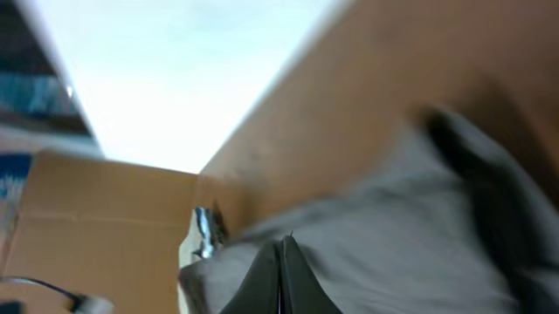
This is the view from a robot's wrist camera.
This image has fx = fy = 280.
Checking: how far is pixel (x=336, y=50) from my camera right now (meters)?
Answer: 0.321
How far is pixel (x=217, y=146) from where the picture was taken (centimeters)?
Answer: 83.9
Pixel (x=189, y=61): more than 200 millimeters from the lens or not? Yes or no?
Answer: yes
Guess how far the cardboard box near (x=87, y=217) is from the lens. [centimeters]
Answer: 103.8
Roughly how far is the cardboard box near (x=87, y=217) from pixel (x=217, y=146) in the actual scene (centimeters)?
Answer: 61.6
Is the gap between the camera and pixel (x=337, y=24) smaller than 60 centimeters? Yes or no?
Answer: yes
